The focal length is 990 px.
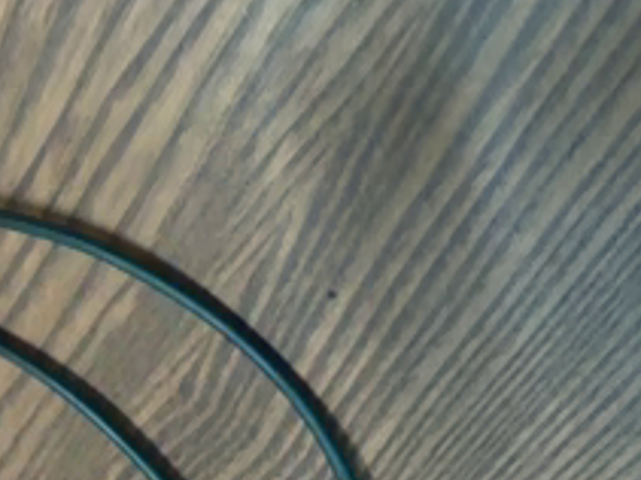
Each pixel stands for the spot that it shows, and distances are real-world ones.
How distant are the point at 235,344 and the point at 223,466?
0.108 ft

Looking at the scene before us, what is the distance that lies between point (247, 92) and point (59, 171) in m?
0.05

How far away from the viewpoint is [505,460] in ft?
0.63

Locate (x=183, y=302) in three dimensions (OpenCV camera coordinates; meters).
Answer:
(-0.028, 0.013, 0.205)

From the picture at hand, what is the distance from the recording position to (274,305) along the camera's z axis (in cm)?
19.7

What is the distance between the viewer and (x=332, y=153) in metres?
0.18

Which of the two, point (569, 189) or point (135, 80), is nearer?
point (569, 189)

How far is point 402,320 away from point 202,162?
4.9cm

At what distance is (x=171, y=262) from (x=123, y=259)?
0.43 inches

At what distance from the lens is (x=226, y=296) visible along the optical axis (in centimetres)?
20.1

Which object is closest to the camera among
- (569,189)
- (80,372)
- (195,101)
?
(569,189)

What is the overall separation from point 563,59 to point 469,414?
7.2 cm

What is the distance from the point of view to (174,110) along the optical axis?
18.7 cm

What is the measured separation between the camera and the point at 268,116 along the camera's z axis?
180mm

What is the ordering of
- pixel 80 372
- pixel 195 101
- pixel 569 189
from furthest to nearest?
pixel 80 372
pixel 195 101
pixel 569 189

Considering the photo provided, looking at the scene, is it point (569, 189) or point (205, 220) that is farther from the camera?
point (205, 220)

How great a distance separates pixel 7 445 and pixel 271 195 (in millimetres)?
107

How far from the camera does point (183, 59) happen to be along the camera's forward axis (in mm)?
182

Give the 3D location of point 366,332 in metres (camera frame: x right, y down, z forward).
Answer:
(0.009, 0.018, 0.192)

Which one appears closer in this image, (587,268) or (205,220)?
(587,268)

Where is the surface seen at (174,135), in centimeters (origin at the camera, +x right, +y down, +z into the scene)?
(-2.8, -2.0, 19.0)

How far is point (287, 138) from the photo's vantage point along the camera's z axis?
0.18 metres

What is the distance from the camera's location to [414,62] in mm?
166
